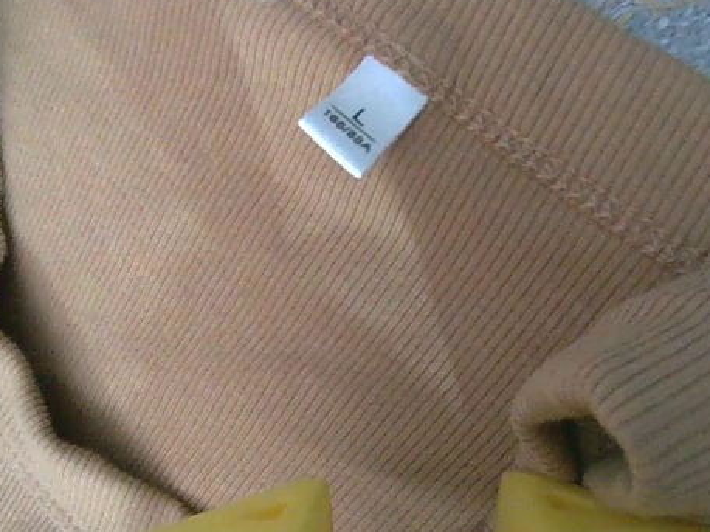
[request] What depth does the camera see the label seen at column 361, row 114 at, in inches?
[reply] About 3.5 inches
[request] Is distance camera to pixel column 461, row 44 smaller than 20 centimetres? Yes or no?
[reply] Yes
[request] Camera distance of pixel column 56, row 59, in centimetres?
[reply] About 12.5 centimetres
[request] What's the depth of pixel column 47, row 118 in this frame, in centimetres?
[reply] About 12.7 centimetres
